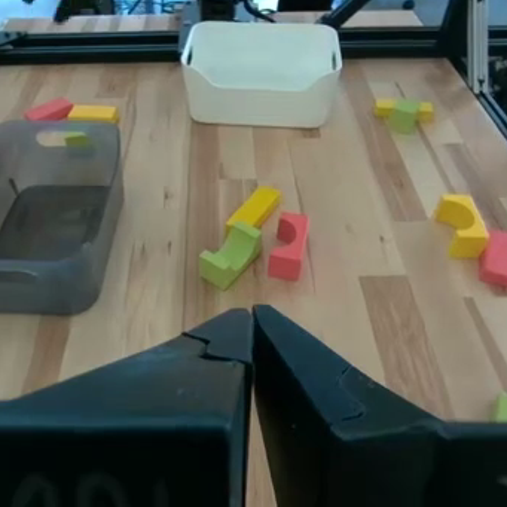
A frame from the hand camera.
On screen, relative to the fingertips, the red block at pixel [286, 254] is higher.
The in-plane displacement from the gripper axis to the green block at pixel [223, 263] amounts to 0.01 m right and 0.11 m down.
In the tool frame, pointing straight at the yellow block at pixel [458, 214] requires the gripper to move down.
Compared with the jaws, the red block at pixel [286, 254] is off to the right.
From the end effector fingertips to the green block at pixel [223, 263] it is 0.32 m.
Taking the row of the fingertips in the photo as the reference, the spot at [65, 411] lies below it.
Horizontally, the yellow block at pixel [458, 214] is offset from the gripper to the right.
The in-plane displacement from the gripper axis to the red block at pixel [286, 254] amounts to 0.06 m right and 0.10 m down.
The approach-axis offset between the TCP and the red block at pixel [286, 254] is 0.31 m.
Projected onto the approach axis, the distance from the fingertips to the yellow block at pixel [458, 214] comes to 0.37 m.
